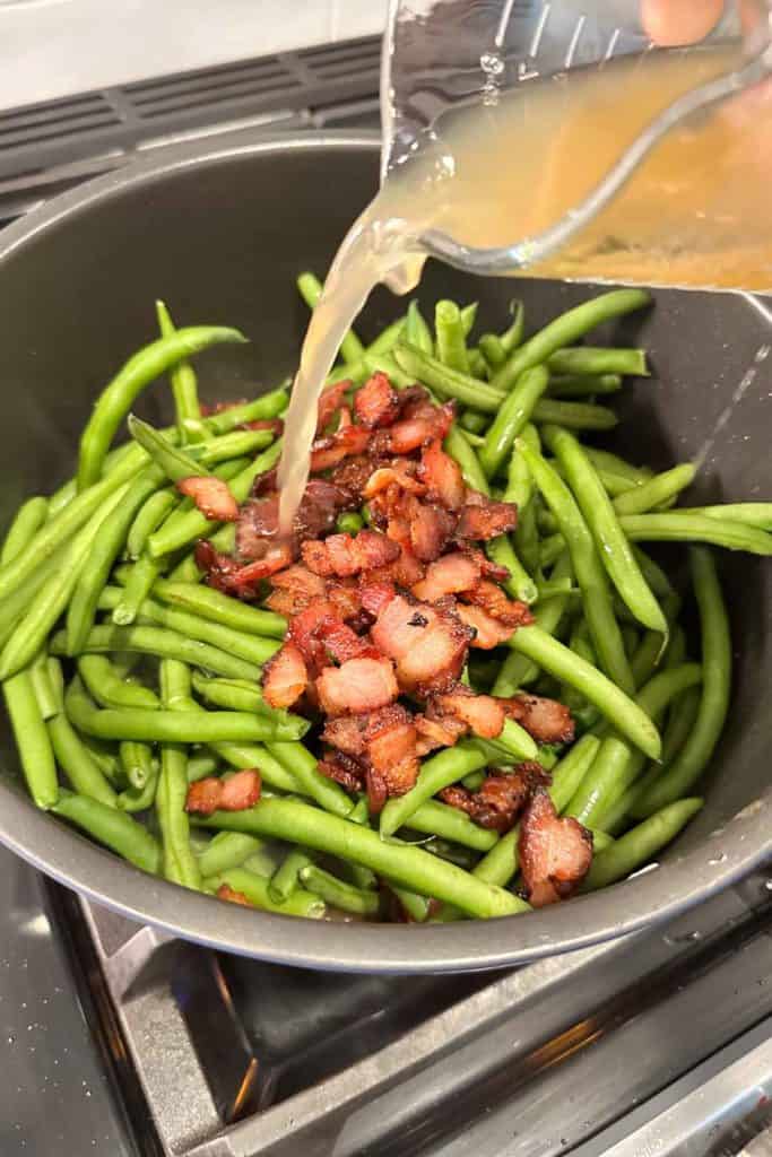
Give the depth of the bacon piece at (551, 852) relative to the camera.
Roughly 16.3 inches
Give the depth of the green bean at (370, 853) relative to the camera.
Roughly 16.4 inches
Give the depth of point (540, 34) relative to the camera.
Roughly 17.1 inches
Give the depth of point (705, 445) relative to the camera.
Roughly 20.0 inches
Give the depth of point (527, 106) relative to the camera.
Roughly 16.5 inches
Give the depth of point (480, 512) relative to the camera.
Roughly 18.4 inches
